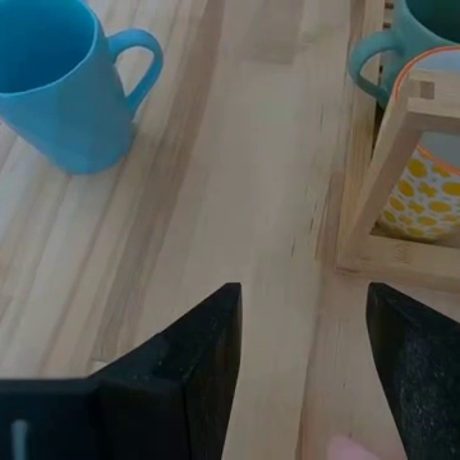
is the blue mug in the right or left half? left
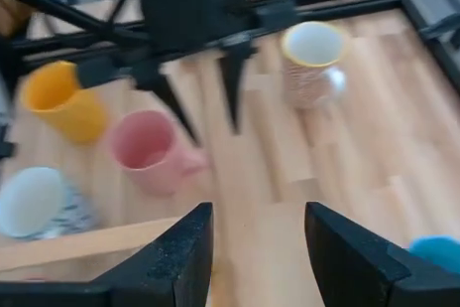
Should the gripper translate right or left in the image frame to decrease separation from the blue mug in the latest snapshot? right
